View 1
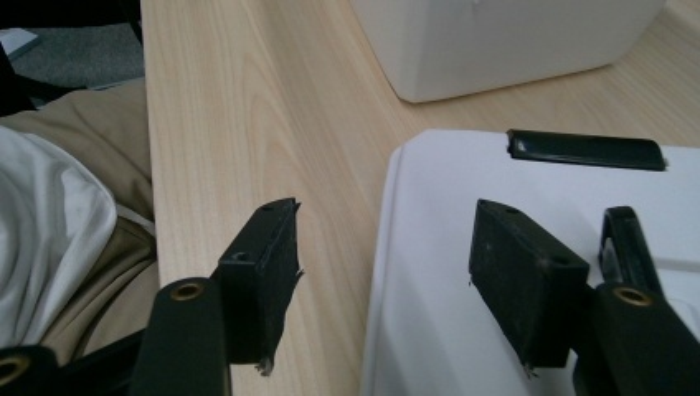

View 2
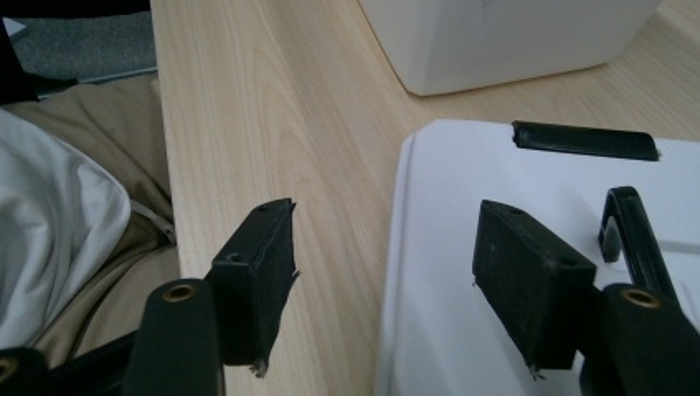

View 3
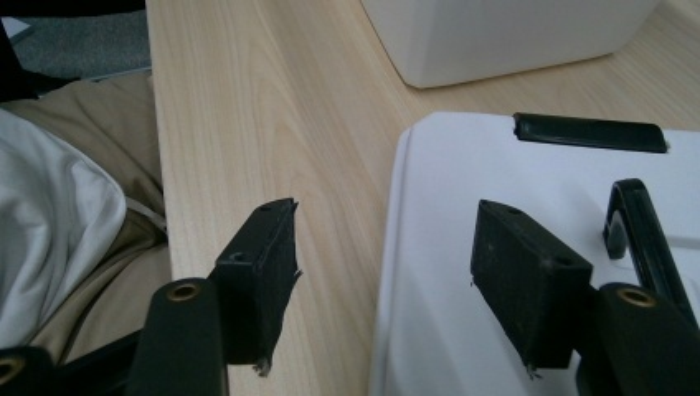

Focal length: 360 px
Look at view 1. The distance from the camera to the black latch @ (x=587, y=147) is 7 inches.
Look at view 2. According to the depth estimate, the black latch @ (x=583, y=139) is 7 inches from the camera.
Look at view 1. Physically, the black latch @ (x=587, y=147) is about 3 inches in length.
